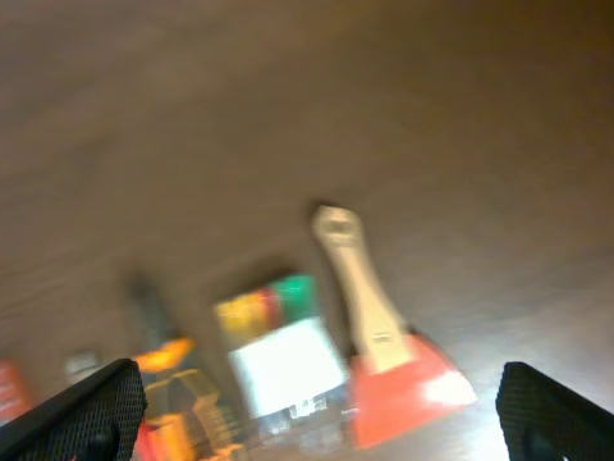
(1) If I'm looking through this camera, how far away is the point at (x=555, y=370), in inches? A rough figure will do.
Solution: 13 in
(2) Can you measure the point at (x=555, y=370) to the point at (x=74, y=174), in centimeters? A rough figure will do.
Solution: 41 cm
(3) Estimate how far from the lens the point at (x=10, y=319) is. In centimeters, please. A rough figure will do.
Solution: 31 cm
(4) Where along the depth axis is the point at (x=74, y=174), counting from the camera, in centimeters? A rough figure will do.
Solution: 32 cm
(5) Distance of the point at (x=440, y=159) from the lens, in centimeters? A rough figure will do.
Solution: 33 cm
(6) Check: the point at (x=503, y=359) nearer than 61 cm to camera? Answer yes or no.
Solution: yes
